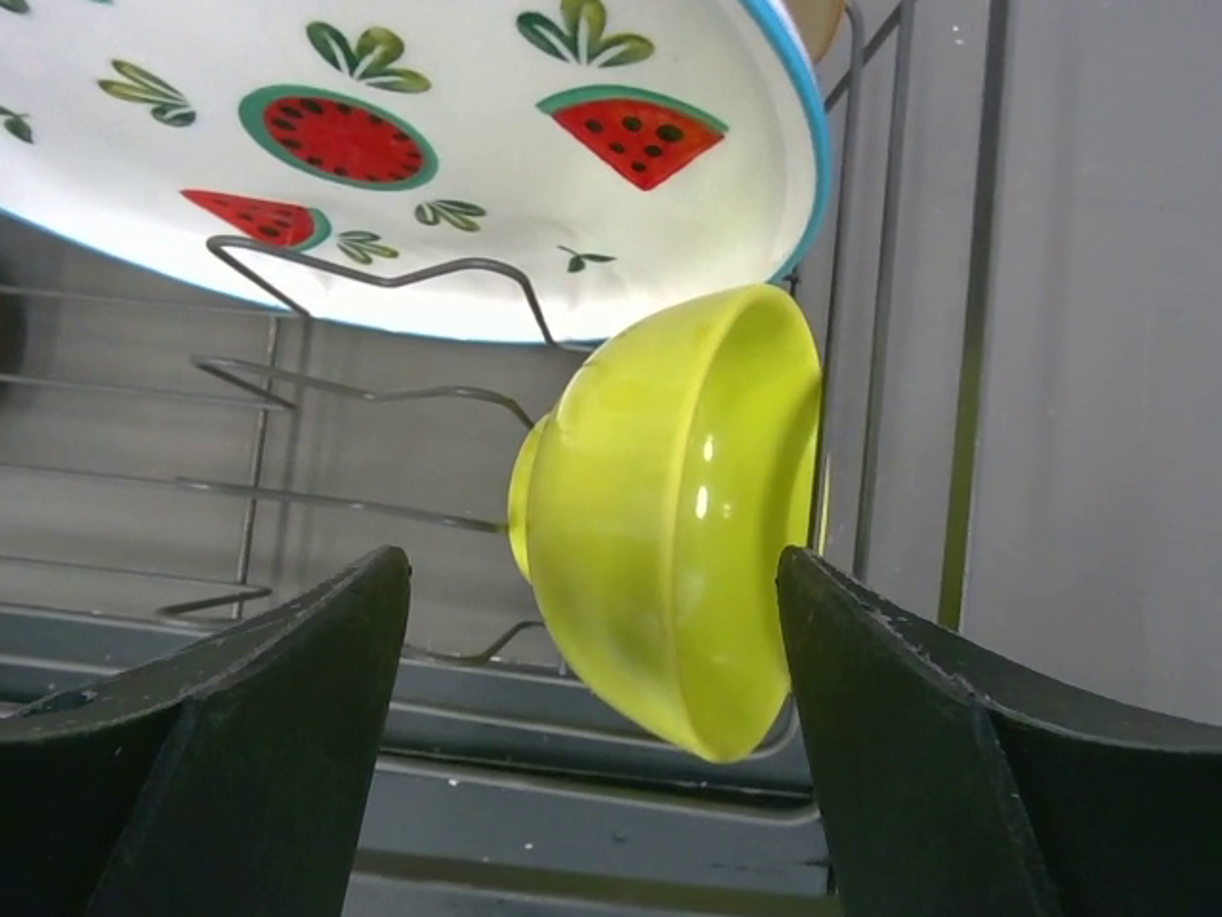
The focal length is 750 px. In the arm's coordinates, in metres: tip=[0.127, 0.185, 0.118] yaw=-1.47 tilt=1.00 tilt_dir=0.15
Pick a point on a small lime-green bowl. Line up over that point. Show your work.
Small lime-green bowl: pixel (659, 491)
Where the gripper would land: (593, 566)
Offset right in the image: about 0.013 m
Offset up in the image: about 0.015 m
Image right, in the arm's axes = (cos(yaw), sin(yaw)) = (cos(-1.47), sin(-1.47)) = (0.101, -0.995)
Image up, in the arm's axes = (-sin(yaw), cos(yaw)) = (0.995, 0.101)
Move = offset right * image right + offset up * image up = 0.013 * (0.101, -0.995) + 0.015 * (0.995, 0.101) = (0.016, -0.011) m
Goal = tip + move = (0.127, 0.185) + (0.016, -0.011) = (0.143, 0.174) m
Distance to move = sqrt(0.016^2 + (-0.011)^2) = 0.019 m
Already lined up (within 0.02 m)? 0.019 < 0.02, so yes
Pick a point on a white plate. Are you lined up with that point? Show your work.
White plate: pixel (461, 125)
Where the gripper would land: (593, 566)
Offset right in the image: about -0.027 m
Offset up in the image: about 0.089 m
Image right, in the arm's axes = (cos(yaw), sin(yaw)) = (cos(-1.47), sin(-1.47)) = (0.101, -0.995)
Image up, in the arm's axes = (-sin(yaw), cos(yaw)) = (0.995, 0.101)
Move = offset right * image right + offset up * image up = -0.027 * (0.101, -0.995) + 0.089 * (0.995, 0.101) = (0.086, 0.036) m
Goal = tip + move = (0.127, 0.185) + (0.086, 0.036) = (0.213, 0.221) m
Distance to move = sqrt(0.086^2 + 0.036^2) = 0.093 m
Lined up (within 0.02 m)? 0.093 >= 0.02, so no
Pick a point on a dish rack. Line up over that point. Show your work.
Dish rack: pixel (489, 711)
Where the gripper would land: (593, 566)
Offset right in the image: about -0.043 m
Offset up in the image: about -0.051 m
Image right, in the arm's axes = (cos(yaw), sin(yaw)) = (cos(-1.47), sin(-1.47)) = (0.101, -0.995)
Image up, in the arm's axes = (-sin(yaw), cos(yaw)) = (0.995, 0.101)
Move = offset right * image right + offset up * image up = -0.043 * (0.101, -0.995) + (-0.051) * (0.995, 0.101) = (-0.055, 0.038) m
Goal = tip + move = (0.127, 0.185) + (-0.055, 0.038) = (0.072, 0.223) m
Distance to move = sqrt((-0.055)^2 + 0.038^2) = 0.067 m
Already lined up (within 0.02 m)? 0.067 >= 0.02, so no
